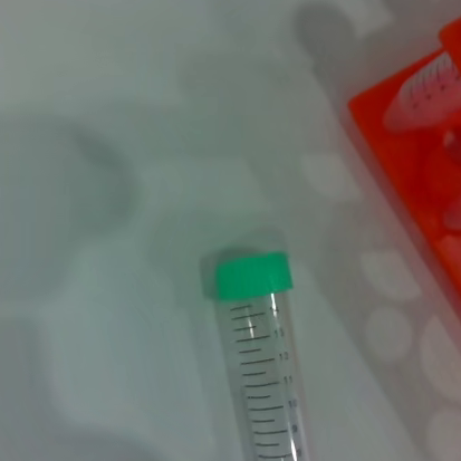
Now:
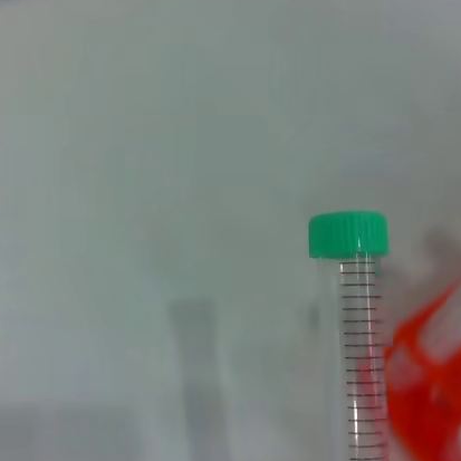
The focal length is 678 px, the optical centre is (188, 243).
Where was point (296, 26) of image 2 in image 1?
out of view
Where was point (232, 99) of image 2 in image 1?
out of view
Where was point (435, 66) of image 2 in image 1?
out of view
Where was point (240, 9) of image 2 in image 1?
out of view
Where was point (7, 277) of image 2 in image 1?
out of view
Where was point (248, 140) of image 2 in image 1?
out of view
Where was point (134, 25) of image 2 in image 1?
out of view
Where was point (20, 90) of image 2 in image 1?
out of view
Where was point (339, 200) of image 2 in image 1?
out of view
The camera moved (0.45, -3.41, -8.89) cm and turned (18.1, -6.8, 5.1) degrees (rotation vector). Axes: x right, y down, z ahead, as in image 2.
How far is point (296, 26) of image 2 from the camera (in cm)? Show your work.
Match in image 1: out of view, so can't triangulate
Depth by eye ≈ 38.8 cm
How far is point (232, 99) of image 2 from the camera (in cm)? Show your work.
Match in image 1: out of view, so can't triangulate
Depth by eye ≈ 35.8 cm
